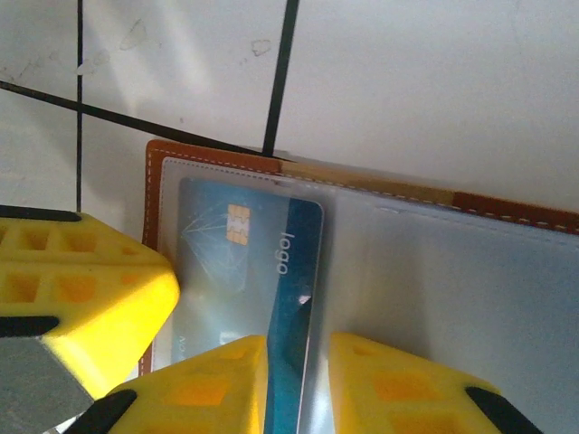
Q1. If a printed copy of the photo were rotated by 180 degrees once, where would the wallet be, right or left?
Options: right | left
A1. left

Q2. If the blue credit card at (248, 246) were nudged slightly to the left from the camera's view, would the blue credit card at (248, 246) and the wallet end up further apart or closer together?
Options: further apart | closer together
A2. further apart

